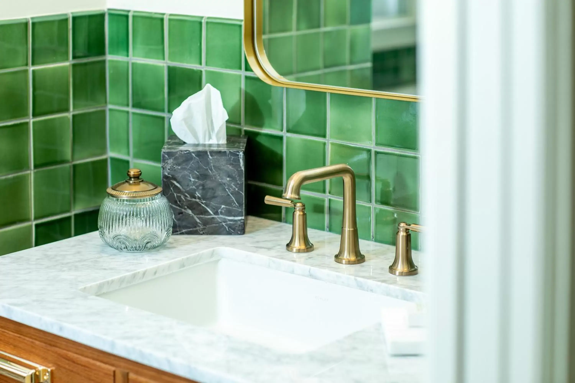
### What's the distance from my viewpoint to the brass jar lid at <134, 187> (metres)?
1.72

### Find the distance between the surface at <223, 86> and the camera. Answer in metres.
1.88

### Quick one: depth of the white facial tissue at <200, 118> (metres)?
1.81

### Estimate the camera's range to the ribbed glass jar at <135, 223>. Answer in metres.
1.72

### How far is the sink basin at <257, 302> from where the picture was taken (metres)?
1.73

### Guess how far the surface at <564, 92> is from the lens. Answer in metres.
1.05

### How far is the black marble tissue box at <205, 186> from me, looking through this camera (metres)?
1.78

